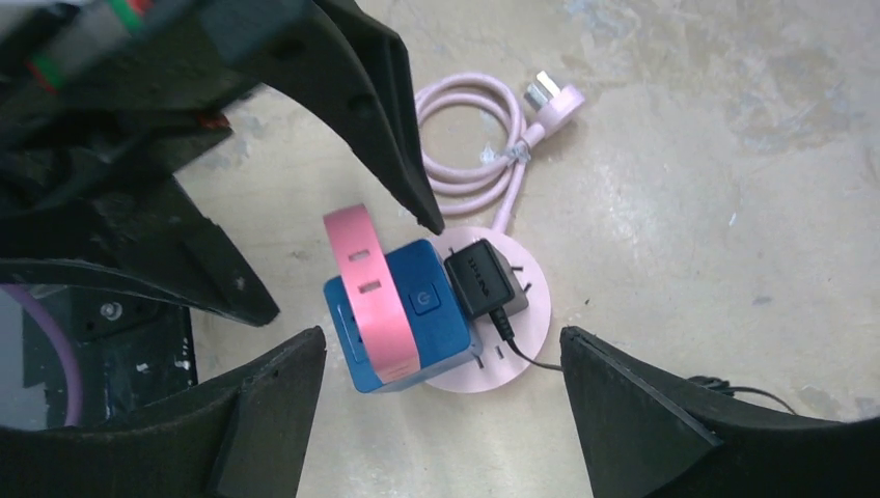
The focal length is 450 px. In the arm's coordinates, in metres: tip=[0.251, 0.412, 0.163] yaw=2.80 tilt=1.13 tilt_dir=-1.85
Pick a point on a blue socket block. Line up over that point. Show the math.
Blue socket block: at (447, 341)
Where the gripper would land: (459, 350)
Gap right in the picture ≈ -0.005 m
Gap up in the picture ≈ 0.003 m
Picture right, in the arm's axes = (cos(yaw), sin(yaw)) = (cos(2.80), sin(2.80)) = (-0.942, 0.335)
Picture up, in the arm's axes = (-sin(yaw), cos(yaw)) = (-0.335, -0.942)
Move = gap right × picture right + gap up × picture up = -0.005 × (-0.942, 0.335) + 0.003 × (-0.335, -0.942) = (0.004, -0.005) m
Goal = tip + move = (0.251, 0.412) + (0.004, -0.005) = (0.255, 0.407) m
Length of the move = √(0.004² + (-0.005)²) = 0.006 m
Lined up before the move (within 0.02 m)? 0.006 < 0.02, so yes
